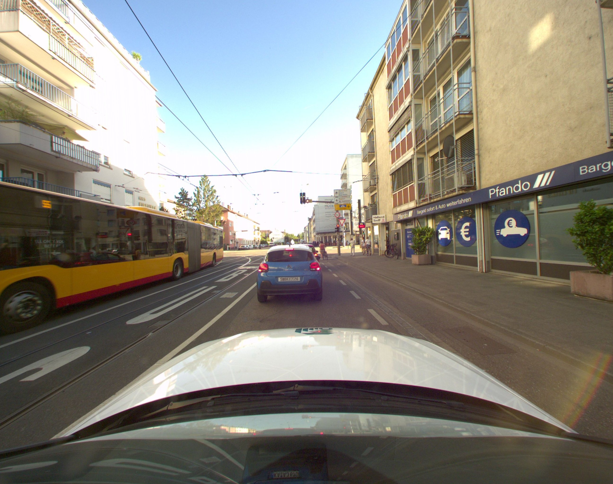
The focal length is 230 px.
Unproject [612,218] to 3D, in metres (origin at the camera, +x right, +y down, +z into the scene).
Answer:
(5.76, -0.42, 4.37)

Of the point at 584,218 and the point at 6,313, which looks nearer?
the point at 6,313

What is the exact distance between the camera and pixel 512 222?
7.19 meters

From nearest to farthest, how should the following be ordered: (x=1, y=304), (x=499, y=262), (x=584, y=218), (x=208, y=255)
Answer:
1. (x=1, y=304)
2. (x=584, y=218)
3. (x=499, y=262)
4. (x=208, y=255)

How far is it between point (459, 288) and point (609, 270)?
265 centimetres

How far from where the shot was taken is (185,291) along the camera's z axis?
7.82 metres

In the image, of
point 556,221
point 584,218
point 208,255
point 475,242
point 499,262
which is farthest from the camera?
point 208,255

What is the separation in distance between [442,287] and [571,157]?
168 inches

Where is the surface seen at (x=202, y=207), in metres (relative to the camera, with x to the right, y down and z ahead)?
(-27.48, -8.41, 58.10)

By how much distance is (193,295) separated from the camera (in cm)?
686

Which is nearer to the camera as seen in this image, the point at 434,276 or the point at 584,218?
the point at 584,218

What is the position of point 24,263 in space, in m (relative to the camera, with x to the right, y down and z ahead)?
(-5.70, 0.44, 4.57)

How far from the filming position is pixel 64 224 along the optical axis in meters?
6.89

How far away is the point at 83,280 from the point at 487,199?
11.7 metres

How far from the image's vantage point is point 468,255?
910cm

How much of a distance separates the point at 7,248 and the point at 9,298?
883 millimetres

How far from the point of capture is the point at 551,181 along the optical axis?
5516 millimetres

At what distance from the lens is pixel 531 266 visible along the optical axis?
6.64 m

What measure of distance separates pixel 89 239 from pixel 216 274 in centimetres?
510

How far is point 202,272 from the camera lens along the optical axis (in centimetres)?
1297

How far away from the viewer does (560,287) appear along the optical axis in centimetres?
547

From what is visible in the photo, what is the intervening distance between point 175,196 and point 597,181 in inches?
2692
